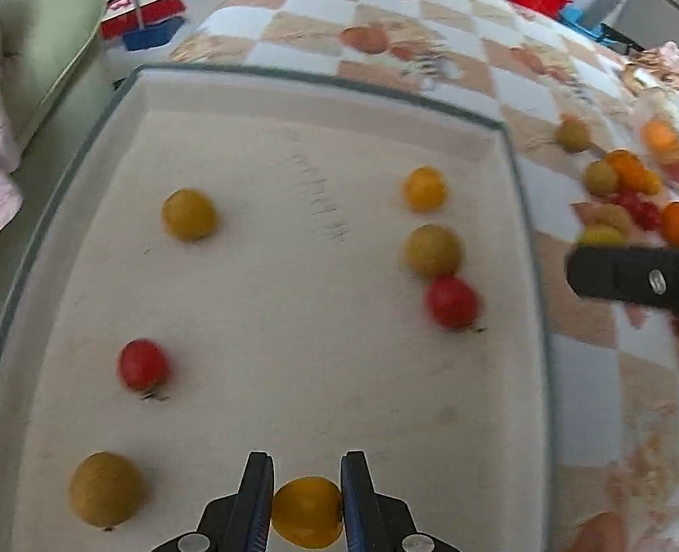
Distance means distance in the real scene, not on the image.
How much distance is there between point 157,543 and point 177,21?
1.686 meters

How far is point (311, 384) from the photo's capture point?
0.519 feet

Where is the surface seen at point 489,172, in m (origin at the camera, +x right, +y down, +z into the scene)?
(0.088, -0.063, 0.231)

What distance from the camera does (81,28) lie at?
1.693ft

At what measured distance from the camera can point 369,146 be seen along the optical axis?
23.2cm

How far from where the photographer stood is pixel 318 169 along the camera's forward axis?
0.706 ft

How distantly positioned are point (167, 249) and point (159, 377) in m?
0.064

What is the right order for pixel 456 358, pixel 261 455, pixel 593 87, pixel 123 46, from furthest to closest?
1. pixel 123 46
2. pixel 593 87
3. pixel 456 358
4. pixel 261 455

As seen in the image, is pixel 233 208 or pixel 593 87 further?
pixel 593 87

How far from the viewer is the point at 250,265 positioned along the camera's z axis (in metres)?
0.180

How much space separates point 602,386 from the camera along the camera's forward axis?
0.610ft

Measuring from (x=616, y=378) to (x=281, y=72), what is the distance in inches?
9.60

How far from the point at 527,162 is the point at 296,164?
0.161 metres

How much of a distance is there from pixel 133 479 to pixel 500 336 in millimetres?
166

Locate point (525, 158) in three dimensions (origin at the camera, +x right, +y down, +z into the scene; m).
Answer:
(0.129, -0.087, 0.267)

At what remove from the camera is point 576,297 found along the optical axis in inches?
8.35

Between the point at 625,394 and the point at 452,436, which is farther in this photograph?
the point at 625,394

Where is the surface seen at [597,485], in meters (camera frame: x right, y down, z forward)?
(0.131, 0.095, 0.158)

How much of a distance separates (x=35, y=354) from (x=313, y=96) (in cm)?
18.8

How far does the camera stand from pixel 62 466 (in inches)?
4.87

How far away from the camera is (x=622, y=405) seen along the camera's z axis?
18.2 cm

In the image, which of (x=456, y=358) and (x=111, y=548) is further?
(x=456, y=358)

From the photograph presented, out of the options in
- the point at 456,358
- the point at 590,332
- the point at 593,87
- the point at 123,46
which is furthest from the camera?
the point at 123,46
